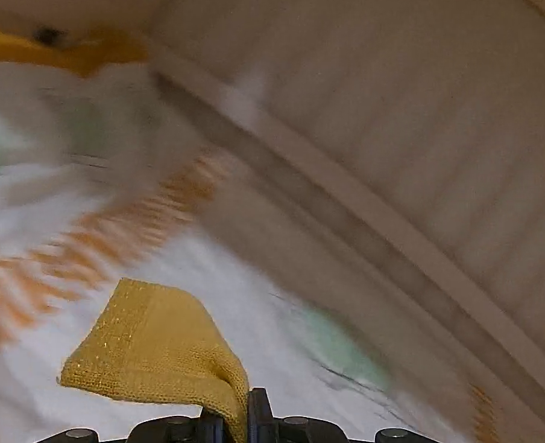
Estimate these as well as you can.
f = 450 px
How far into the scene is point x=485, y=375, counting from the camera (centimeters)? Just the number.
105.0
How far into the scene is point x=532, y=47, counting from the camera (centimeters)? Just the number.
100.4
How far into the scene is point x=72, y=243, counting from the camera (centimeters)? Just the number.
49.5
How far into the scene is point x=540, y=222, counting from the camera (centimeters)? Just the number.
105.1
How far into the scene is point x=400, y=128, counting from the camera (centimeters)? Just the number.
108.6
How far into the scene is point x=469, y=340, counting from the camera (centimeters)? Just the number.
110.5
